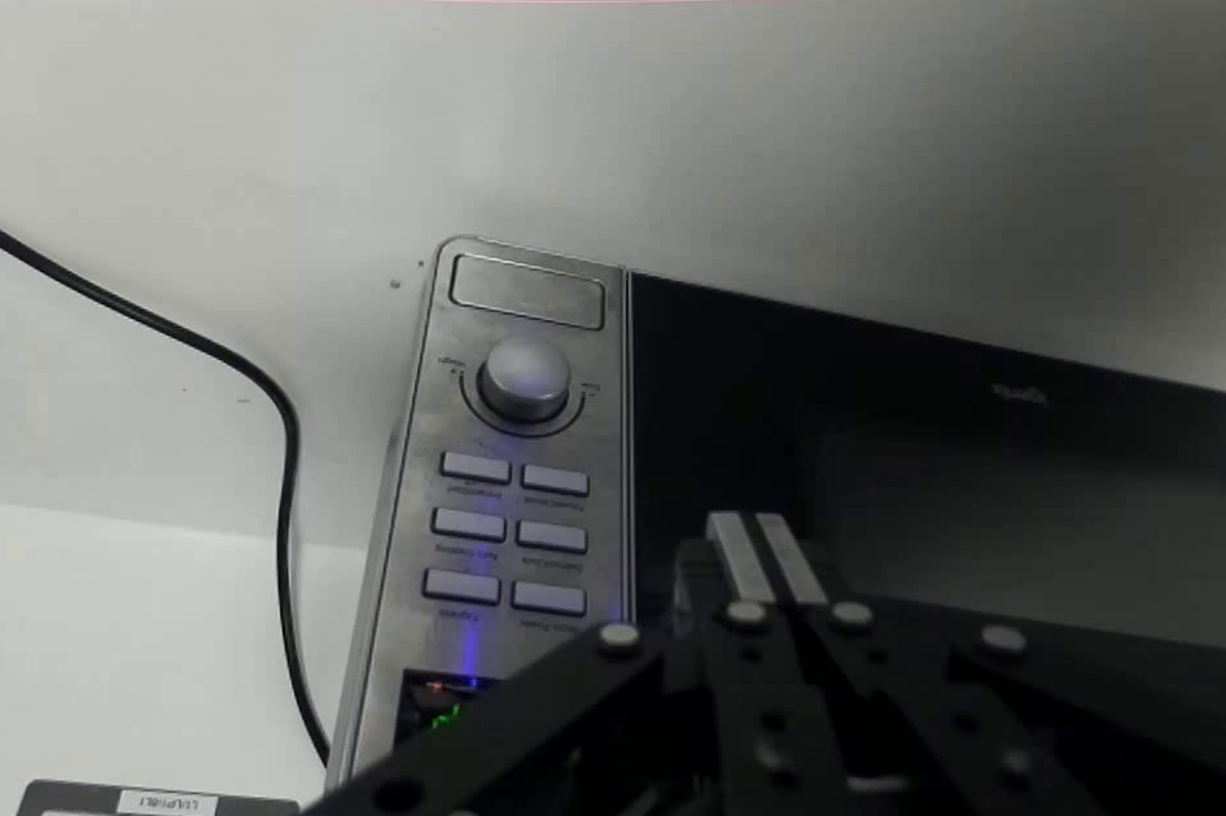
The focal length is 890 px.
In three-dimensional space, how far apart are the smooth white bench seen at [18, 377] and the round silver knob seen at [526, 380]? A rough figure will do. Say it as you would aloud.
thirty-one centimetres
What gripper opening do I need for the round silver knob seen at [526, 380]? A rough figure will do. Say it as you would aloud.
three centimetres
Which one is more distant from the lens: the round silver knob seen at [526, 380] or the smooth white bench seen at [18, 377]?
the smooth white bench
